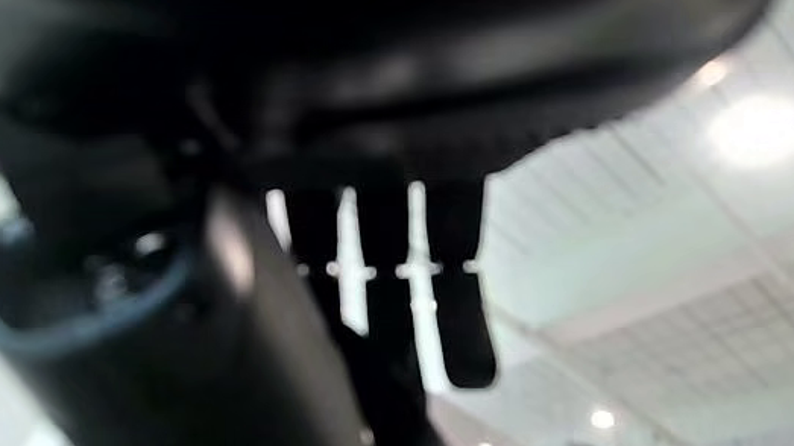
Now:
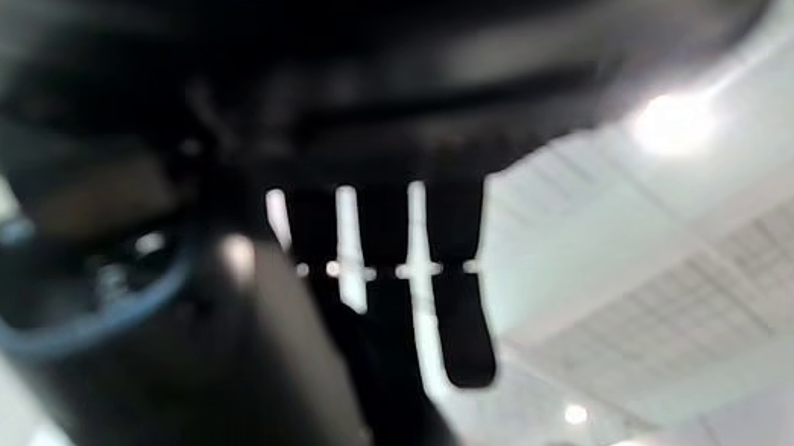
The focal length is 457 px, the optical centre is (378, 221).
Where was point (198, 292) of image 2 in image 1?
on the gripper
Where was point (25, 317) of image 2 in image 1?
on the gripper
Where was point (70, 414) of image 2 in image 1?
on the gripper
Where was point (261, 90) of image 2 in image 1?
on the gripper
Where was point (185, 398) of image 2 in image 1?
on the gripper
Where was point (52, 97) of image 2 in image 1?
on the gripper
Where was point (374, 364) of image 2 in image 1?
on the gripper
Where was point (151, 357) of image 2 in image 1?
on the gripper
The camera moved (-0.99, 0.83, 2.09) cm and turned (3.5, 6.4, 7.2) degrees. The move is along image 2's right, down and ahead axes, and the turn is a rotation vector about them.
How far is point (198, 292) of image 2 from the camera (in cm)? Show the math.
Same point in image 1: it moves with the camera, so can't triangulate
Depth by eye ~ 5.3 cm
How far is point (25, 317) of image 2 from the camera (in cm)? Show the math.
Same point in image 1: it moves with the camera, so can't triangulate
Depth by eye ~ 5.2 cm
